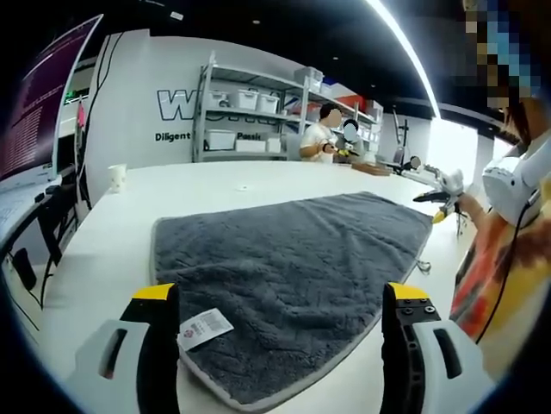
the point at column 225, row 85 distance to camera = 89.1 inches.
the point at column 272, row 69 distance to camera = 101.6 inches.
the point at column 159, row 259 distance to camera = 8.1 inches.
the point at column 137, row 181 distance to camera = 21.8 inches.
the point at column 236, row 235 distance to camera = 11.6 inches.
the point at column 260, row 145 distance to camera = 103.6 inches.
